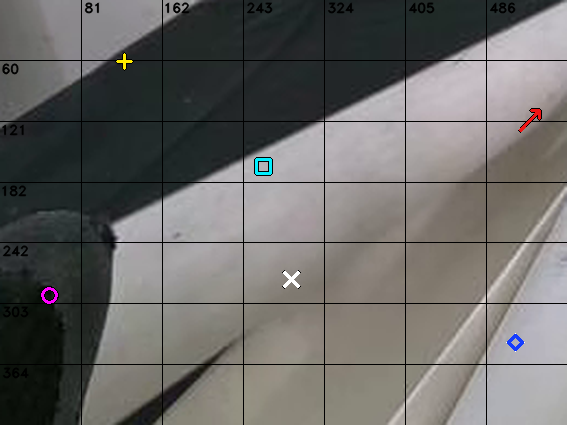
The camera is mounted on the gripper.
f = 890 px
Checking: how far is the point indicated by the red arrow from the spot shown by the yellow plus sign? ~18.0 in
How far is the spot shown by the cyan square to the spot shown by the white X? That's roughly 1.3 in.
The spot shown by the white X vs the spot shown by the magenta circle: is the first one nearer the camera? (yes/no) No
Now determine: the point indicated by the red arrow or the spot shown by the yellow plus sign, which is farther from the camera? The spot shown by the yellow plus sign sits farther back.
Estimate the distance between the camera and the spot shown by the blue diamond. The depth is 7.3 in.
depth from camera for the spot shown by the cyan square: Somewhere near 10.3 in.
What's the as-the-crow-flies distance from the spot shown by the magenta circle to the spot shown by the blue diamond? Roughly 5.0 in in a straight line.
